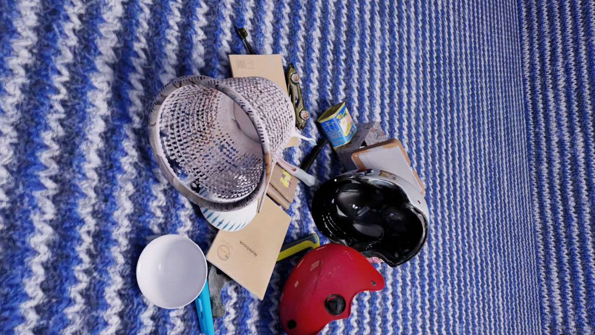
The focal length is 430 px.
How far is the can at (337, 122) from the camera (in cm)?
110.2
